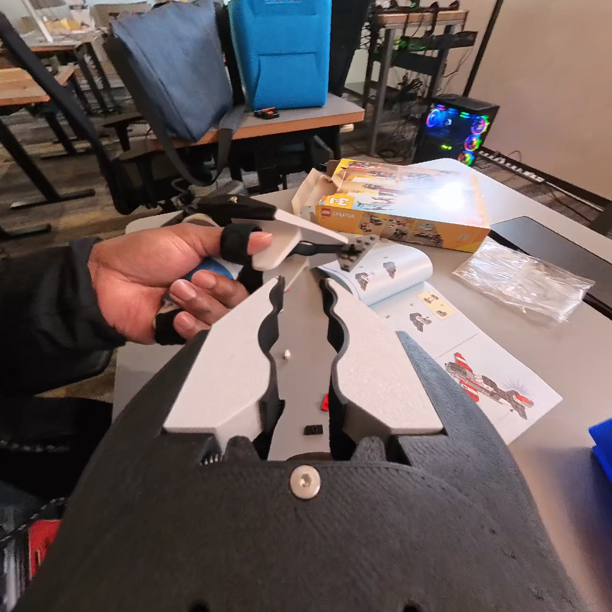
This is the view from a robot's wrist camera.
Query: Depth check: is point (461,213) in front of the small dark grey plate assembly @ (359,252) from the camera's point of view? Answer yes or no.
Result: No.
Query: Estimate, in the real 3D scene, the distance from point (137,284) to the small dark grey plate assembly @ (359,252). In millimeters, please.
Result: It's about 170 mm.
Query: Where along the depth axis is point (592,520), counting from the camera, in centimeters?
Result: It's roughly 20.1 cm from the lens.
